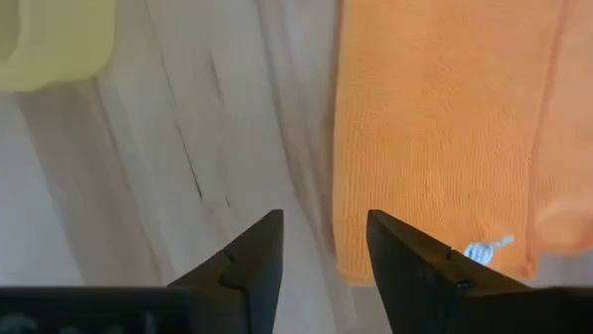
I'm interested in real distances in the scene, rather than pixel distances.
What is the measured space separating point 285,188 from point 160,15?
97mm

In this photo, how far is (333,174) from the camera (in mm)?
162

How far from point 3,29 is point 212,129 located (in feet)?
0.308

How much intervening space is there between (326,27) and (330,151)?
58mm

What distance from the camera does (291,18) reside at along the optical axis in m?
0.148

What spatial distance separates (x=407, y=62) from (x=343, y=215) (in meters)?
0.079

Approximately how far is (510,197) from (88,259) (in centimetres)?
21.9

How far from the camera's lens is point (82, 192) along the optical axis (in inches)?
5.90

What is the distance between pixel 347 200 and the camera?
0.161 m

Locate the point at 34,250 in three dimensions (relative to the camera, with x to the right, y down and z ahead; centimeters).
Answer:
(-12.5, 4.0, 15.2)

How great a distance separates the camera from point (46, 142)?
144mm

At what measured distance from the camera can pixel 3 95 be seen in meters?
0.138

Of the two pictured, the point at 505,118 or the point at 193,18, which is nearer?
the point at 193,18

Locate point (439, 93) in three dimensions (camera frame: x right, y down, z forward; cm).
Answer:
(6.9, -3.5, 15.6)

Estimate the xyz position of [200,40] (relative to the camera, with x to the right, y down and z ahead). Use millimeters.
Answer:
(-43, -57, 145)

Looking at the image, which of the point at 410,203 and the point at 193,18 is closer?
the point at 193,18

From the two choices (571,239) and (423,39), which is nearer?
(423,39)

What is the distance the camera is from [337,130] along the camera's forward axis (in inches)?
6.05

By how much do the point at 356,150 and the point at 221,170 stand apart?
0.066 m

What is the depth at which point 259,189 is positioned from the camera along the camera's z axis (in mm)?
160

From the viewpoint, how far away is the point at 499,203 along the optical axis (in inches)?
6.84
